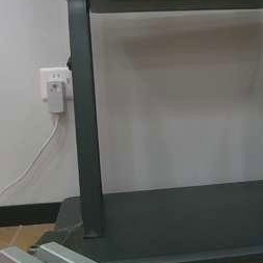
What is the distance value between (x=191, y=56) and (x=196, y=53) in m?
0.017

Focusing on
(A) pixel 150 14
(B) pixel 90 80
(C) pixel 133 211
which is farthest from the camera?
(A) pixel 150 14

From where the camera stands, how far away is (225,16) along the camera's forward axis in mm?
1106

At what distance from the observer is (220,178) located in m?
1.167

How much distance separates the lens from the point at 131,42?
1110 mm

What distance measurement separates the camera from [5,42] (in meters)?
1.103

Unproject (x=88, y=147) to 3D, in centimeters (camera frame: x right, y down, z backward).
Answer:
(-8.5, 3.2, -83.5)

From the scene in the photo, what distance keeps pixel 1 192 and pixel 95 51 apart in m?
0.470

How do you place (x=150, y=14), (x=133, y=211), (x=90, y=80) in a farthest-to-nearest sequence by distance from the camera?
(x=150, y=14)
(x=133, y=211)
(x=90, y=80)

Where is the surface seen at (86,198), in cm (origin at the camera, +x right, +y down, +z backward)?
(-8.9, 13.5, -82.8)

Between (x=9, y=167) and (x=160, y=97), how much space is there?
464 mm

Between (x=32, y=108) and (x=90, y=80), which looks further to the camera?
(x=32, y=108)

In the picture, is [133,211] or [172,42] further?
[172,42]

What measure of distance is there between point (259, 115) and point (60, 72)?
569mm

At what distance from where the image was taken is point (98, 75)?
43.88 inches

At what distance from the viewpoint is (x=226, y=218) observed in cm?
87.9

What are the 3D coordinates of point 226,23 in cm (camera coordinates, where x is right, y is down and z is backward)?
(26.2, -29.8, -110.8)

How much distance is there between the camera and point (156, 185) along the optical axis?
1.163m

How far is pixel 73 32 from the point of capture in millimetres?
846

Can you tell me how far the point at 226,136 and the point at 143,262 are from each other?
0.554 metres

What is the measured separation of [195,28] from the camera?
110.8 cm

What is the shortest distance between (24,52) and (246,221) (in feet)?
2.338
